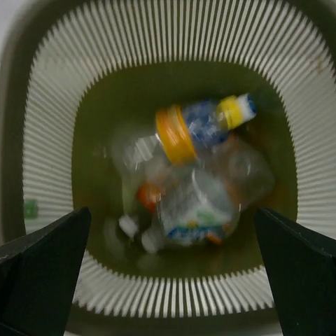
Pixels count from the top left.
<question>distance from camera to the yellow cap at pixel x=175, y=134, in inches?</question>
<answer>13.5 inches.</answer>
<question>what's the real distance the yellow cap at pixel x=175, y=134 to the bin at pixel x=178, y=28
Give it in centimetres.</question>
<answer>12.3 centimetres.</answer>
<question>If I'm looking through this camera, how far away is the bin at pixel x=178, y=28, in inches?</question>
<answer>10.2 inches.</answer>
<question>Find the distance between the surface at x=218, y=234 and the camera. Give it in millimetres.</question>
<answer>315 millimetres.</answer>
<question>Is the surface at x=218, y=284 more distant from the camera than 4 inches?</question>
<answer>Yes.</answer>
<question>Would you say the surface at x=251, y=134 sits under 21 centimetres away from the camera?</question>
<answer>No.</answer>
